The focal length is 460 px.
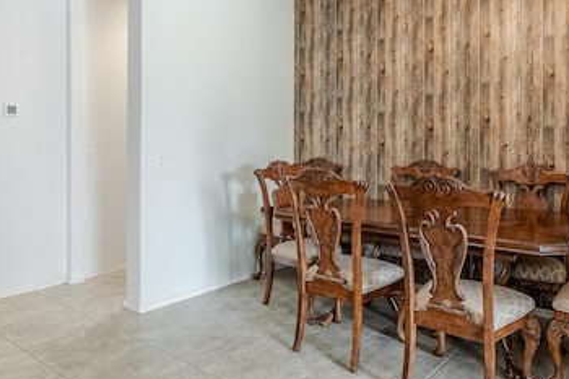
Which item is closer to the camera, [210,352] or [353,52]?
[210,352]

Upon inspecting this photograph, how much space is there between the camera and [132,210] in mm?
3493

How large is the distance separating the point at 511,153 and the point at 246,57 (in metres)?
2.40

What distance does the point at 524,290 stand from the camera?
323 centimetres

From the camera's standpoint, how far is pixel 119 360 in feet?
9.17

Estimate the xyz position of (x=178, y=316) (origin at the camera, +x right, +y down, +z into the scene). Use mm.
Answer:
(-751, 883, 3453)

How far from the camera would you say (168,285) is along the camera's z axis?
12.1ft

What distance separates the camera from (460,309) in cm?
217

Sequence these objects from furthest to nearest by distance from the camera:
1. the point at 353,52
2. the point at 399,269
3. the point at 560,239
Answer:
the point at 353,52
the point at 399,269
the point at 560,239

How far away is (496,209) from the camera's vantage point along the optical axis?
1.86m

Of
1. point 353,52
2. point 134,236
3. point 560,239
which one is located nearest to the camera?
point 560,239

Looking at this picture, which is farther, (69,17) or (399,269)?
(69,17)

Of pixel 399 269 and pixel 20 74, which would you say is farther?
pixel 20 74

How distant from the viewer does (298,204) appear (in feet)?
8.91

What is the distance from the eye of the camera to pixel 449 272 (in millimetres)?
2151

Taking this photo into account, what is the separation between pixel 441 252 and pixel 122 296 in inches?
106

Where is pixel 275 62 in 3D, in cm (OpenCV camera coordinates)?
(-8, -128, 449)

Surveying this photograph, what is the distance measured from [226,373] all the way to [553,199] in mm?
2476

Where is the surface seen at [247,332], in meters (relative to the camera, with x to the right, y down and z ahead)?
(-0.23, 0.92, 3.15)

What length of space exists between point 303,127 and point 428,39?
1.55m

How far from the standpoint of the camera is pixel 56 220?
162 inches

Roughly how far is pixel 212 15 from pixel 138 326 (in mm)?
2475

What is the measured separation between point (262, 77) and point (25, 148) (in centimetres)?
211
